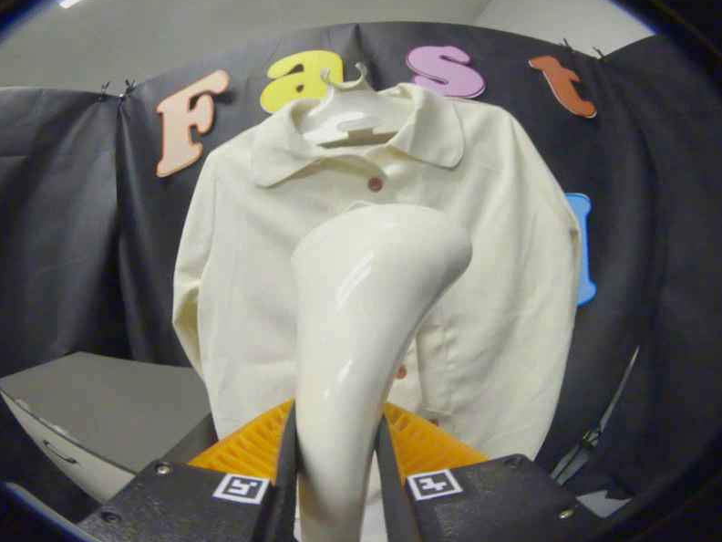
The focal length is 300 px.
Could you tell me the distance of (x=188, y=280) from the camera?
28.2 cm

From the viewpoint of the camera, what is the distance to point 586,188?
1.810ft

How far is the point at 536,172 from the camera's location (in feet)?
0.905

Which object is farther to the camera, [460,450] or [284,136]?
[284,136]

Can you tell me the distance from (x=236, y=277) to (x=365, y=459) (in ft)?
0.753

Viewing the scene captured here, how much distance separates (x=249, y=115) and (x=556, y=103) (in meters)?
0.801

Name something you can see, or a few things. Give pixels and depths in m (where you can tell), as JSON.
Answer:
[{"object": "glossy cream garment steamer", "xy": [358, 301]}, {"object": "cream button-up shirt", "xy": [499, 237], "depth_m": 0.268}, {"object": "white hanger", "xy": [348, 124]}, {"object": "grey cabinet", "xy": [107, 411], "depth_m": 0.265}]

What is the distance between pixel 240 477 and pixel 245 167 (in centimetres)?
30.5

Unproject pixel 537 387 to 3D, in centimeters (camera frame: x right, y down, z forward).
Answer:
(18.7, 13.7, 25.0)

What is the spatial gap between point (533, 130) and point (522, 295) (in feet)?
1.871

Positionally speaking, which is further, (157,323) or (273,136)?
(157,323)

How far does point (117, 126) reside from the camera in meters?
0.593

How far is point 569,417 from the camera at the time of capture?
1.890 ft

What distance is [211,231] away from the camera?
286 mm

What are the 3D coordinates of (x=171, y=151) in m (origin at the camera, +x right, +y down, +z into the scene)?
(-0.487, -0.366, 0.609)

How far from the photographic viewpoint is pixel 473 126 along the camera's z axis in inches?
11.06

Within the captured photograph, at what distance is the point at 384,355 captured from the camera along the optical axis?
0.114m

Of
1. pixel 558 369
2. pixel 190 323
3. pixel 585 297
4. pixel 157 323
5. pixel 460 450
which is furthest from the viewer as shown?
pixel 157 323
